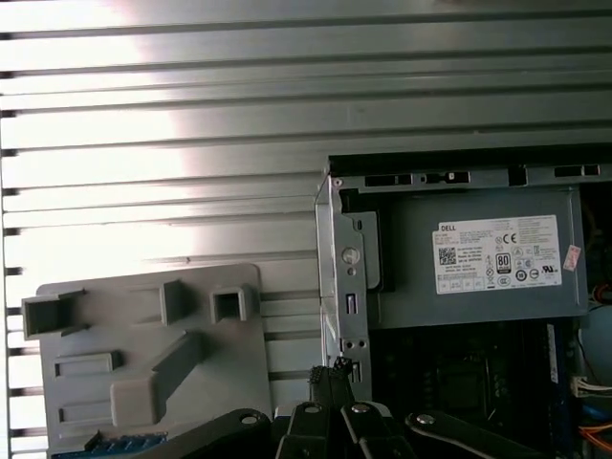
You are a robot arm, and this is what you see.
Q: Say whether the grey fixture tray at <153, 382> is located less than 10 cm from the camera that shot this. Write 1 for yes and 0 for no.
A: 0
